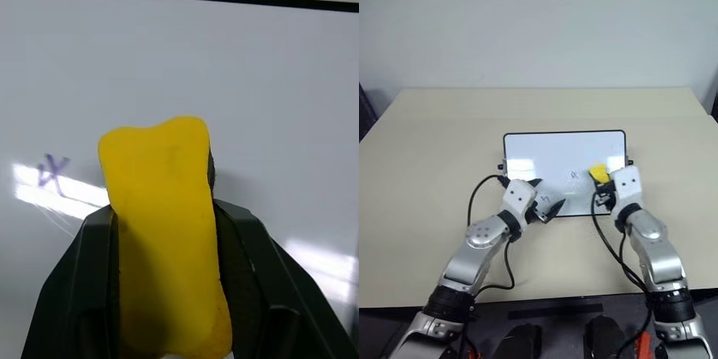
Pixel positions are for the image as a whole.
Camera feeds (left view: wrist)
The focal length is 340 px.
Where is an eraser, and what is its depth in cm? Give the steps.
Position in the image: (165, 235)
Edge pixels: (151, 127), (178, 356)
Span in pixels = √((178 − 151)² + (356 − 127)²) = 231 px
Real span ≈ 6.4 cm
Depth = focal length × real span ÷ span in pixels = 340 × 6.4 ÷ 231 = 9.4 cm
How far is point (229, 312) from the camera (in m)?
0.082
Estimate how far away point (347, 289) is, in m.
0.112
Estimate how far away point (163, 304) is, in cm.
8.5
